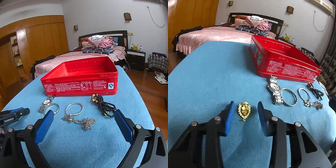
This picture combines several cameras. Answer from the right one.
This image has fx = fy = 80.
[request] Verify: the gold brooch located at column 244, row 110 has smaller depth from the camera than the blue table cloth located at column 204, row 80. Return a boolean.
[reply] True
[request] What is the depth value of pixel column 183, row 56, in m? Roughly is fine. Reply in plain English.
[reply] From the lens, pixel column 183, row 56 is about 1.13 m away.
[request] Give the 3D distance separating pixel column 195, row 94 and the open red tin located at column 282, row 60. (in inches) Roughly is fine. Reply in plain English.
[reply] Between pixel column 195, row 94 and the open red tin located at column 282, row 60, the distance is 8 in.
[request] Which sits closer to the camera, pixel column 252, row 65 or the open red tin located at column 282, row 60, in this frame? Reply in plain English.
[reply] Of pixel column 252, row 65 and the open red tin located at column 282, row 60, the one in front from the camera's view is the open red tin located at column 282, row 60.
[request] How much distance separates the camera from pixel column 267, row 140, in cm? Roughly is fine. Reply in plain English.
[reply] From where the picture was taken, pixel column 267, row 140 is about 9 cm away.
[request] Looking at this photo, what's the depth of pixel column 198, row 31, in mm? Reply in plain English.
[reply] Pixel column 198, row 31 has a depth from the camera of 914 mm.
